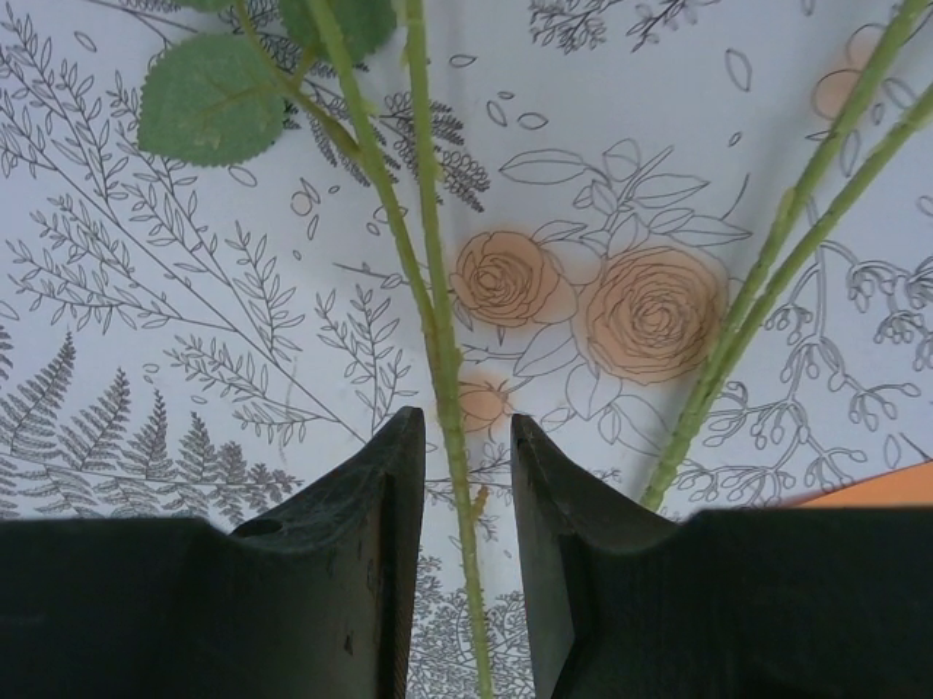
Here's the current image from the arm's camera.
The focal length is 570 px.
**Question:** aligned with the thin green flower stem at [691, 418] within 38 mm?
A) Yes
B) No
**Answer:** B) No

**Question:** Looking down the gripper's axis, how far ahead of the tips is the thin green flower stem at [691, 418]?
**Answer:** 0.3 in

